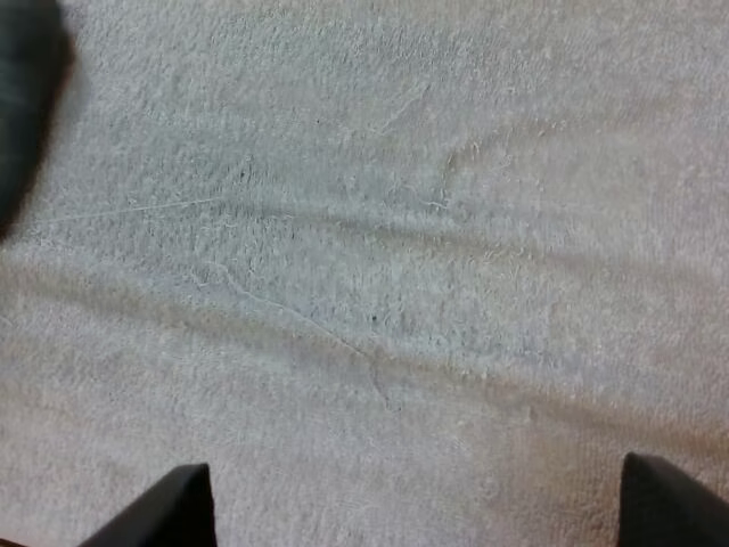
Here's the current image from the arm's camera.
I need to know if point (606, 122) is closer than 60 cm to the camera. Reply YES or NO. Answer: YES
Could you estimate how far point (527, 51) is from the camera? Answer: Looks like 39.0 cm.
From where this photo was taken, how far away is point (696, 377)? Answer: The camera is 32.2 cm from point (696, 377).
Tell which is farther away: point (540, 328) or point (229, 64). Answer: I think point (229, 64).
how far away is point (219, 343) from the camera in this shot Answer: That's 37.7 cm.
